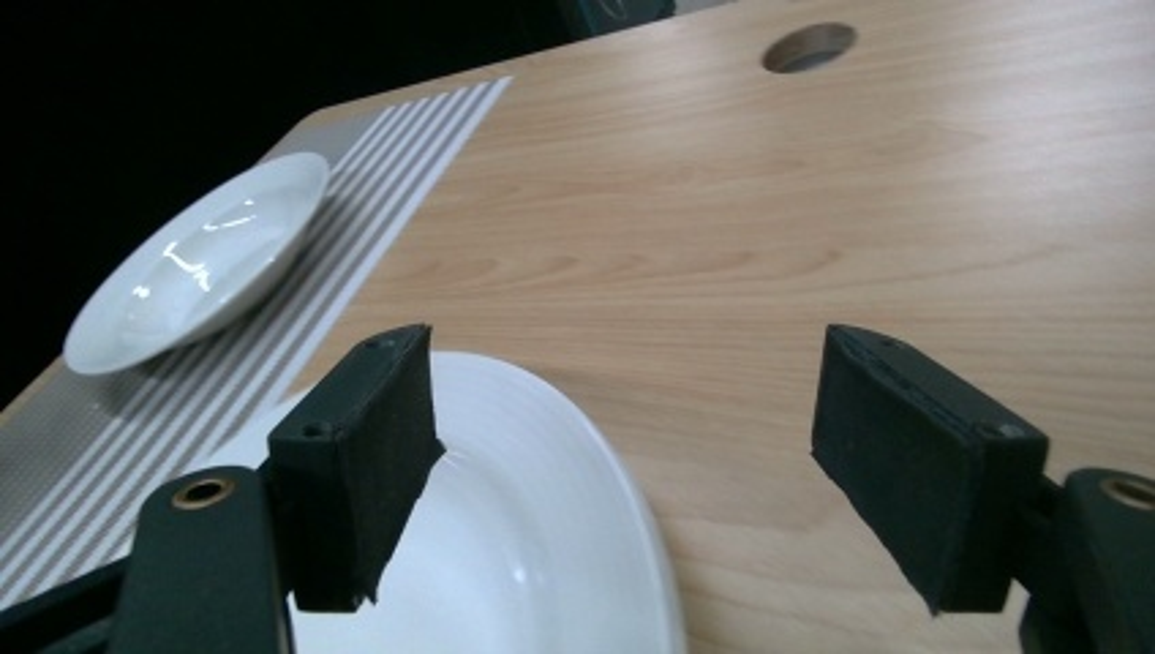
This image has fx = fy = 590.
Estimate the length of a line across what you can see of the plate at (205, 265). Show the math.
True size ≈ 19.7 cm
Edge pixels: (72, 367), (327, 175)
Apparent size = √((327 − 72)² + (367 − 175)²) = 319 px
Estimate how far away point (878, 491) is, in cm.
8.1
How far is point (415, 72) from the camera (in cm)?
137.2
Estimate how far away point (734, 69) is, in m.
0.340
